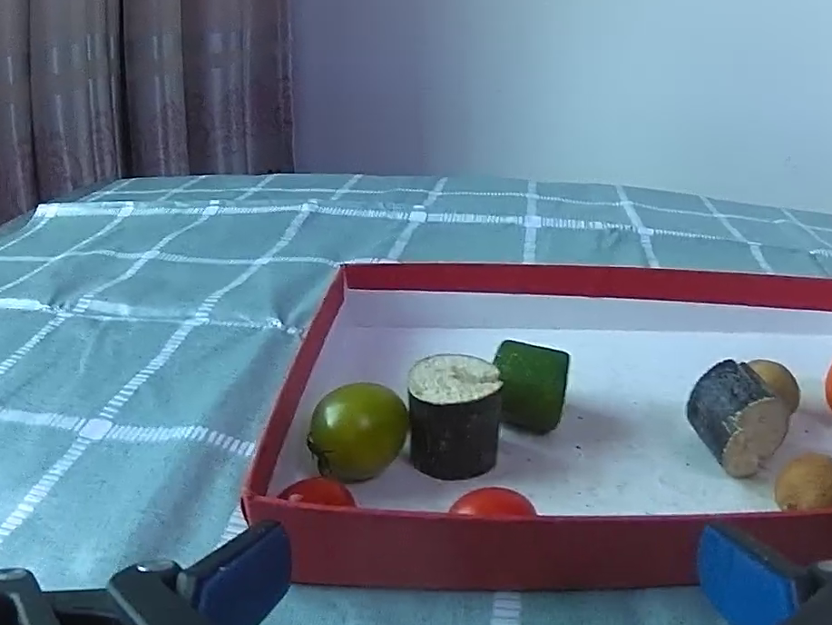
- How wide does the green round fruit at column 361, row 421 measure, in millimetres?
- Roughly 34 millimetres
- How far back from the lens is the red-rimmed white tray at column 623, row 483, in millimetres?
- Roughly 242 millimetres
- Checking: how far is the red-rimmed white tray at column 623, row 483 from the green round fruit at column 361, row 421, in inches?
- Roughly 3.8 inches
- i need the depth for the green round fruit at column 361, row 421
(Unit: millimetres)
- Roughly 223 millimetres
